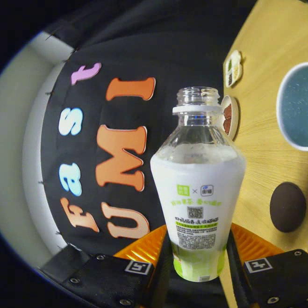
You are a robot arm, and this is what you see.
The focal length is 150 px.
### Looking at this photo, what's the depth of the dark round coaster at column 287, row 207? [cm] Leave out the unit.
17.1

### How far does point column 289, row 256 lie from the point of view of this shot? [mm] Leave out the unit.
41

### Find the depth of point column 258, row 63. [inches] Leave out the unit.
10.8

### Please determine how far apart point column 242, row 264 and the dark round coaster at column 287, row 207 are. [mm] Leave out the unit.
213

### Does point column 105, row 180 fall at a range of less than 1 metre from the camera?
yes

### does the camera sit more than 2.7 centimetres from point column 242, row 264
yes

